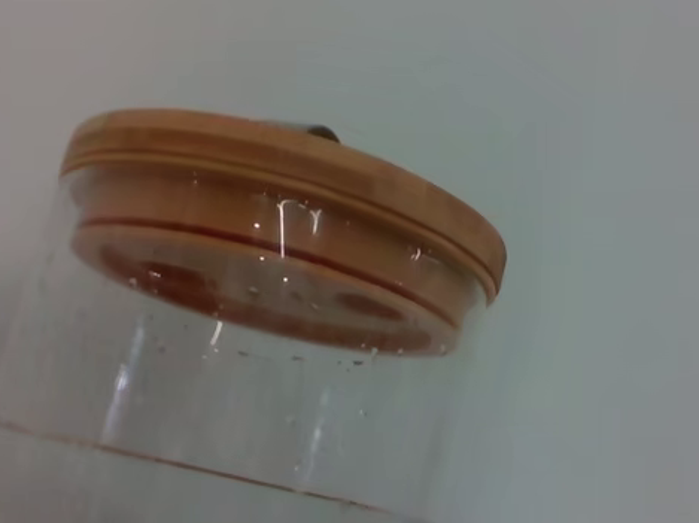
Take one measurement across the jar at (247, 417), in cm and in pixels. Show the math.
Physical size: about 18.4 cm
Edges: (3, 356), (437, 465)
Size in the image = sqrt((437 - 3)^2 + (465 - 356)^2) = 447 px
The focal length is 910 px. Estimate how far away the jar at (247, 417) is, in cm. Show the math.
Distance from the camera = focal length * physical size / size in the image = 910 * 18.4 / 447 = 37.5 cm
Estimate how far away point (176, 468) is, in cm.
33.7
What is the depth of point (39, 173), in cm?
37.3
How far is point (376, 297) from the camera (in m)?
0.259
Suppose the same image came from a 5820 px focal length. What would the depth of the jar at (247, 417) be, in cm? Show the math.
Distance from the camera = focal length * physical size / size in the image = 5820 * 18.4 / 447 = 239.6 cm
